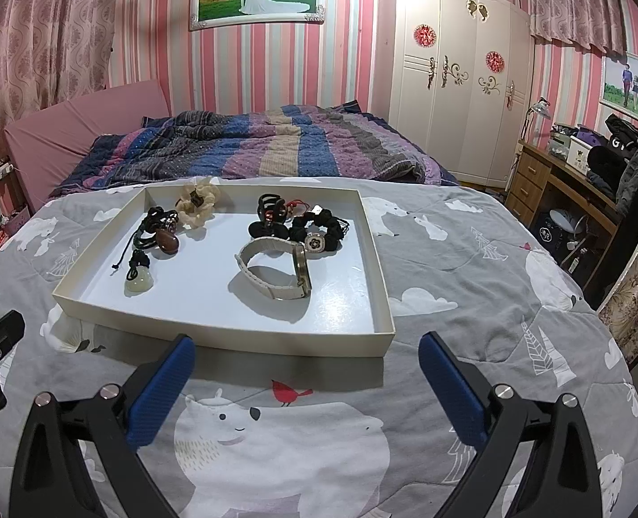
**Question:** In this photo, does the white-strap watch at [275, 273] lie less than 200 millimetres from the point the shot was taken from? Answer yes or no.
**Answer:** no

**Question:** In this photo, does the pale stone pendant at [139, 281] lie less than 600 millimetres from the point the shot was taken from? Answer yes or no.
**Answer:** yes

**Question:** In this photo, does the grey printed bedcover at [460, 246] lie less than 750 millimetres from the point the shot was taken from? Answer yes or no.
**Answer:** yes

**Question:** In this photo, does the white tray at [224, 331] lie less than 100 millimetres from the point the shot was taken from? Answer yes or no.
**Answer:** no

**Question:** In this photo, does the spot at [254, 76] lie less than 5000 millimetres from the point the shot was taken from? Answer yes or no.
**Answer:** yes

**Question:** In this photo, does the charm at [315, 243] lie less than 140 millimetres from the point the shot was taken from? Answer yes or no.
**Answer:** no

